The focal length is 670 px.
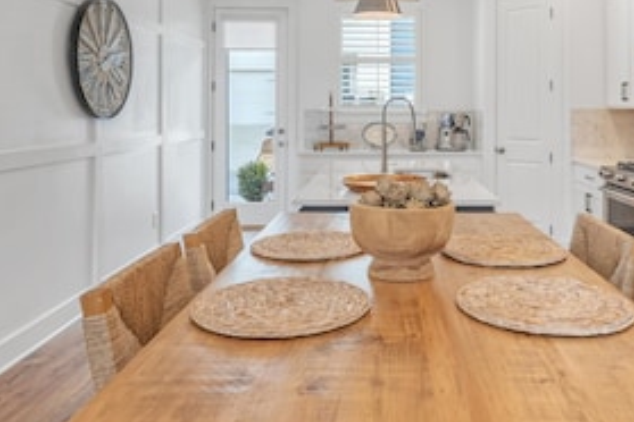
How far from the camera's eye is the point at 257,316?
144 cm

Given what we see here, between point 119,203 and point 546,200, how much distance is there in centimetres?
325

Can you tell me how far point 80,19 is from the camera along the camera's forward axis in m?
3.88

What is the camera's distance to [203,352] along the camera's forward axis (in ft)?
4.18

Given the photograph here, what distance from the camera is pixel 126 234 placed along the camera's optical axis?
4.87 meters

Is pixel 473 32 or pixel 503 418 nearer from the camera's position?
pixel 503 418

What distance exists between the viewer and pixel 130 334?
4.77 feet

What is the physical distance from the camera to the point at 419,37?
6339 mm

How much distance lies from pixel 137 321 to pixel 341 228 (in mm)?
1027

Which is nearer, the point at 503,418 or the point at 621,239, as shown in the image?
the point at 503,418

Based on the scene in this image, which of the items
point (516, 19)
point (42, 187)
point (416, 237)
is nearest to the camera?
point (416, 237)

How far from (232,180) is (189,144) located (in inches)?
29.5

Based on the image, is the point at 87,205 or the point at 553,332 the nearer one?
the point at 553,332

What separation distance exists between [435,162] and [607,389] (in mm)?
5096

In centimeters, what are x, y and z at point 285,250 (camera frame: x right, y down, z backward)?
(-8, 11, -207)

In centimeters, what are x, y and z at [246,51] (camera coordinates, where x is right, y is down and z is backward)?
(-68, -160, -658)

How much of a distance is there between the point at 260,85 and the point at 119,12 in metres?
2.34

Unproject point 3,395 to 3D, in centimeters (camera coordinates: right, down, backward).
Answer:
(-131, 76, -320)

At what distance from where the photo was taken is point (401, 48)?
641cm

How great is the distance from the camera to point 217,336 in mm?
1365

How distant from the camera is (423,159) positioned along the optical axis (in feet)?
19.8

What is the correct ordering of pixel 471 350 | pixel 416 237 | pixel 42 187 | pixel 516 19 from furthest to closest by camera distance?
pixel 516 19 → pixel 42 187 → pixel 416 237 → pixel 471 350

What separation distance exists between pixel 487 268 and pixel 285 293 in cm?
61
